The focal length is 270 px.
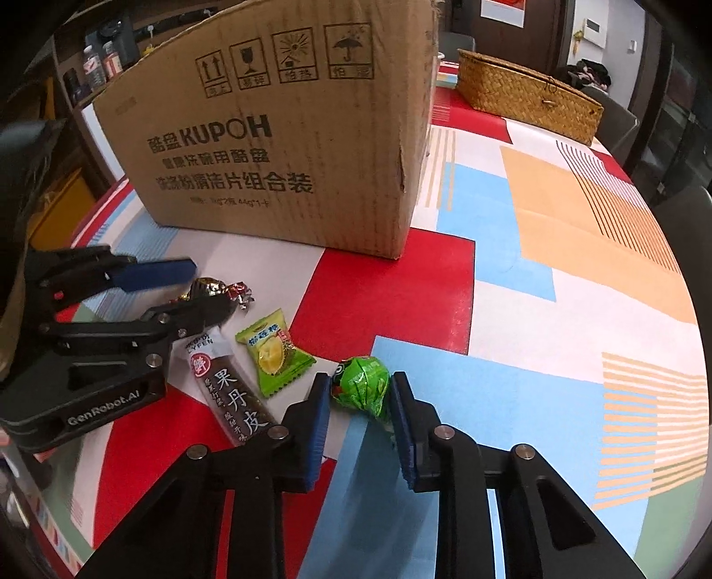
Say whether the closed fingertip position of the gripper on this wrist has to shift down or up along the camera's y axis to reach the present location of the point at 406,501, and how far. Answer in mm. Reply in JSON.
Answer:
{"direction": "down", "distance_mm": 49}

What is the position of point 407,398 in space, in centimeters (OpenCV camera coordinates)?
(1.8, 3.4, 9.8)

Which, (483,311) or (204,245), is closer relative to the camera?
(483,311)

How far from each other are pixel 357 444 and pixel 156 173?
0.696 feet

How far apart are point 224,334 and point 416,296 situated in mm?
111

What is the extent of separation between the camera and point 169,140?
0.109 m

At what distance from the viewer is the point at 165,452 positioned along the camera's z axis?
0.108 metres

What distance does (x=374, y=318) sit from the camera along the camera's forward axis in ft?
0.474

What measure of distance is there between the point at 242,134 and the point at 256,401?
12.6cm

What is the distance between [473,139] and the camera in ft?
0.827

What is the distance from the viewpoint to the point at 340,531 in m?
0.091

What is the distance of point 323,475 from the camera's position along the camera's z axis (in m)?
0.105

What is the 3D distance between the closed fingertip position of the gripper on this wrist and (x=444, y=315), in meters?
0.056

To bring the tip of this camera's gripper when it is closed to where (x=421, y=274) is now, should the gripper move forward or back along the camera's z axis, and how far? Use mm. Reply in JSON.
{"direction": "forward", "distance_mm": 28}

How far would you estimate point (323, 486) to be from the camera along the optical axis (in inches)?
4.05

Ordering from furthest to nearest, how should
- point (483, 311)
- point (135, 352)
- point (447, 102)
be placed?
point (447, 102), point (483, 311), point (135, 352)

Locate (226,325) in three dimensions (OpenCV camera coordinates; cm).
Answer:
(-7.8, 1.1, 14.6)

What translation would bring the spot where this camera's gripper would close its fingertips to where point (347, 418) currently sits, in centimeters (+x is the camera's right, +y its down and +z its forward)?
(-0.7, 1.4, -1.1)

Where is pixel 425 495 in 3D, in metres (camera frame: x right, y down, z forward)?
(0.029, 0.083, 0.098)

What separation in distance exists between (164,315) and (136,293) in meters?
0.108

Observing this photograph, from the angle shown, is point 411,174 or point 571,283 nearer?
point 411,174

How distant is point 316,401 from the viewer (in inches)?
3.84

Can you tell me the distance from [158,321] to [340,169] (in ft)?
0.350

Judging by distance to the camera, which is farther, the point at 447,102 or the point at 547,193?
the point at 447,102

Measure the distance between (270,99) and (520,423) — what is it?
185 millimetres

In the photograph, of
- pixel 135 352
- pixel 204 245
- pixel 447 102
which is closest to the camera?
pixel 135 352

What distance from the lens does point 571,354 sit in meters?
0.125
